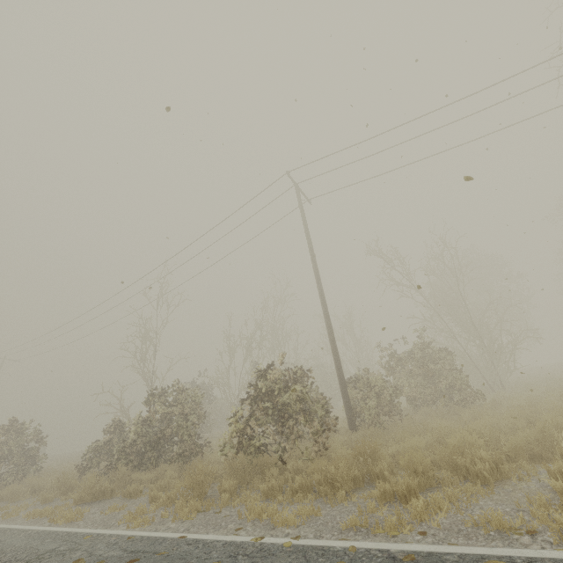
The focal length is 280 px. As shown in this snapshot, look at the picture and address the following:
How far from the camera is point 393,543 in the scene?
10.0 ft

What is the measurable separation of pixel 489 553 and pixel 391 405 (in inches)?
366

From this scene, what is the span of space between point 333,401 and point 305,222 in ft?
64.3

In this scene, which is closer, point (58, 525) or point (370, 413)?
point (58, 525)

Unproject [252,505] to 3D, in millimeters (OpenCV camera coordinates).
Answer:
(-532, 4166, 5238)

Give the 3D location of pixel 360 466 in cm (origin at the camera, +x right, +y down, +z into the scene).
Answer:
(171, 402, 611)

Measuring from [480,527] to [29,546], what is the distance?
7036 millimetres

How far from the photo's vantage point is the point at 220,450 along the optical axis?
779 cm

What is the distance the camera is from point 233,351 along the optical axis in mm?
21484

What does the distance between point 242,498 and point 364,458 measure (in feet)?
8.57

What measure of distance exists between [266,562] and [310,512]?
1.79 meters

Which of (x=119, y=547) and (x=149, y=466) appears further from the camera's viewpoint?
(x=149, y=466)

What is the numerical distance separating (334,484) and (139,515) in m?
4.39

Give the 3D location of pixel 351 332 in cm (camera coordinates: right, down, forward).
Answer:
(703, 509, 2831)

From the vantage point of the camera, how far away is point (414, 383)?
1237 cm

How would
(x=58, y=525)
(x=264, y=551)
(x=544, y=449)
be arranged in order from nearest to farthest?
(x=264, y=551)
(x=544, y=449)
(x=58, y=525)

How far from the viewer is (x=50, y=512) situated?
777cm

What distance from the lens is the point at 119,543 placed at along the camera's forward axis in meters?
4.32

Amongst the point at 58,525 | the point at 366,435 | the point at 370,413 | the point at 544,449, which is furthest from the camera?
the point at 370,413

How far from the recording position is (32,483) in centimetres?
1172

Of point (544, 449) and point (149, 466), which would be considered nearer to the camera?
point (544, 449)

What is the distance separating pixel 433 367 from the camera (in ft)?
40.4

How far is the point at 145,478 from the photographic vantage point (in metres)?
9.10
